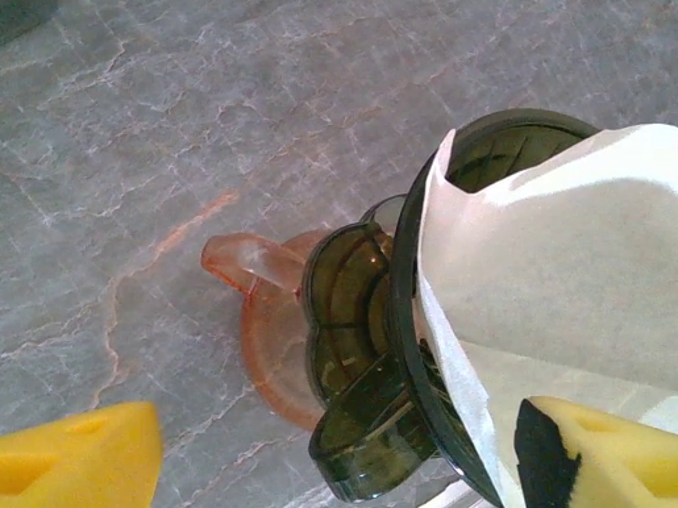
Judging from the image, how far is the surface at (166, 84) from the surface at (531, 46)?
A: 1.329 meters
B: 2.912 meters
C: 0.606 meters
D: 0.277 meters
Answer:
D
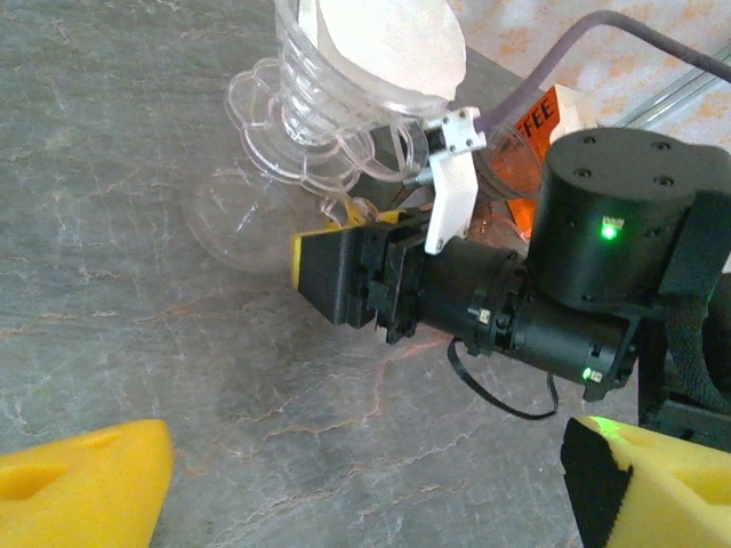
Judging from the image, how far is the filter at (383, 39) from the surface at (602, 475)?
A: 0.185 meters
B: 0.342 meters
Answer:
A
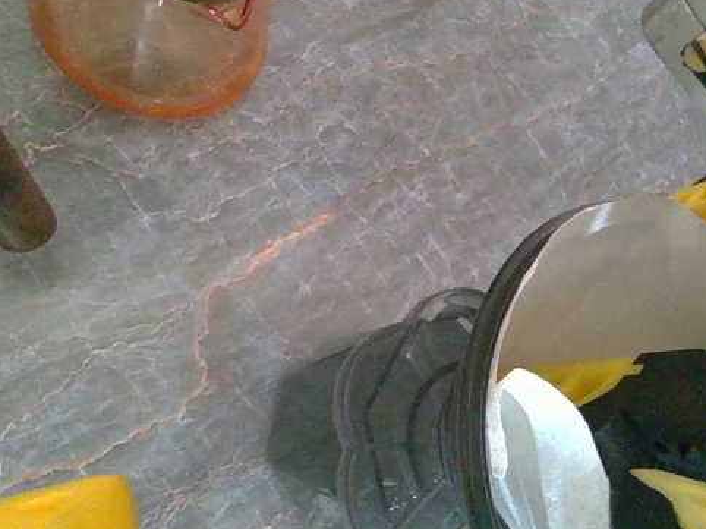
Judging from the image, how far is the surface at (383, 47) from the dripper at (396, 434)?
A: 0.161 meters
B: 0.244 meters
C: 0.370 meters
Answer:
B
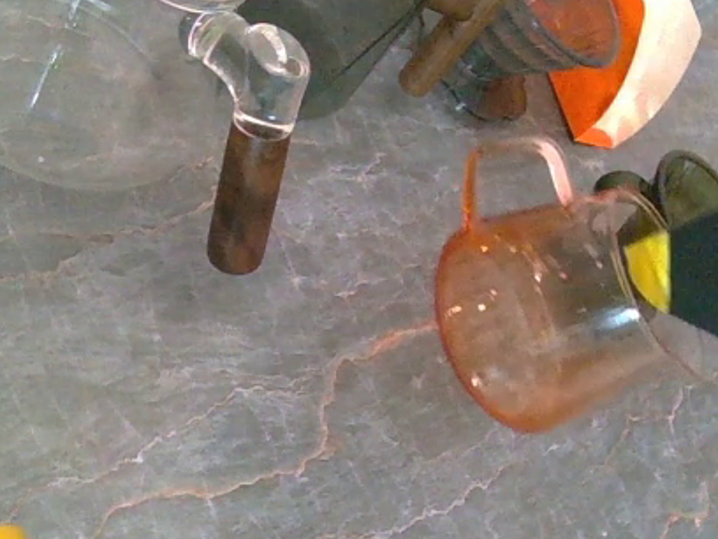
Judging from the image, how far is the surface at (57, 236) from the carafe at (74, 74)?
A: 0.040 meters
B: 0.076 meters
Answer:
B
